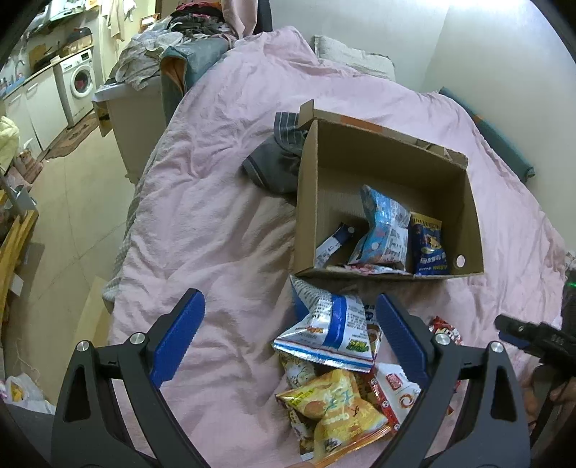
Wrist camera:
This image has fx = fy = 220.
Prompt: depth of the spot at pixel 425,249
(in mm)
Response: 300 mm from the camera.

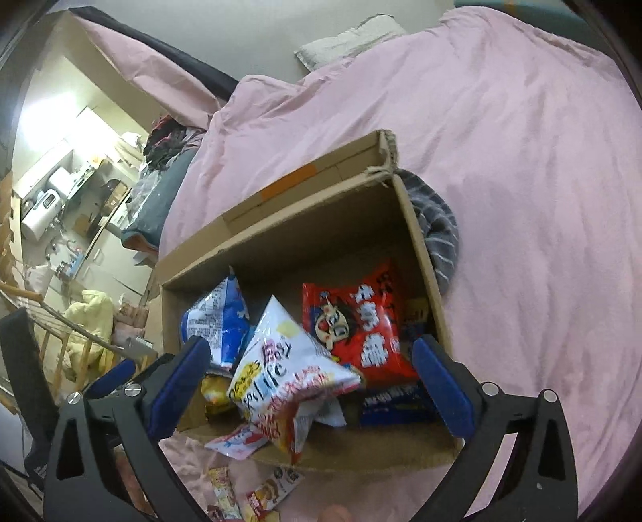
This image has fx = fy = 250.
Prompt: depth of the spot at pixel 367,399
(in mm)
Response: 187 mm from the camera.

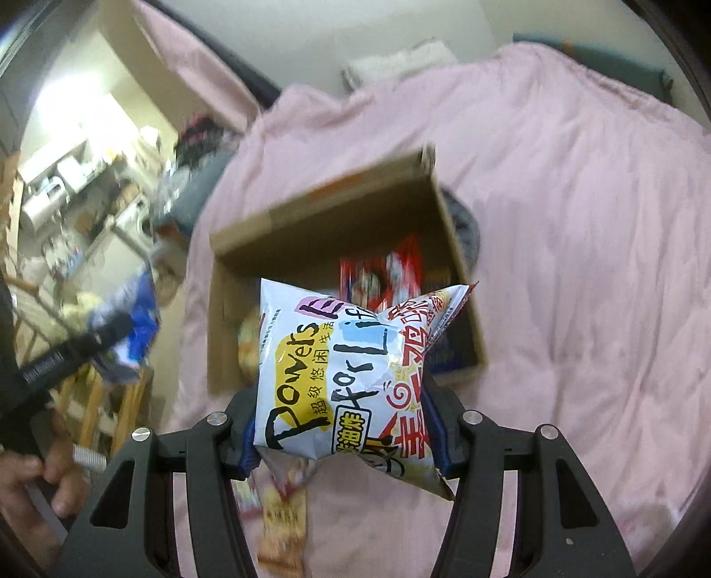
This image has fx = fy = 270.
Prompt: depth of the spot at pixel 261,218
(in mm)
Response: 448 mm from the camera.

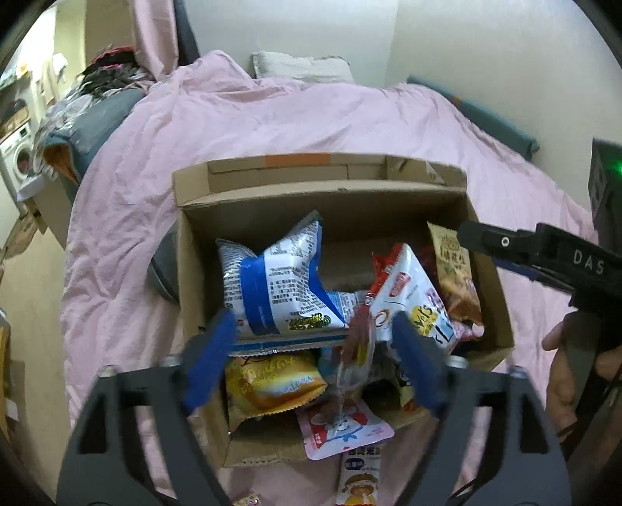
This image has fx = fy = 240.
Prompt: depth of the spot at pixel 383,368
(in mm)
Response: 173 mm from the camera.

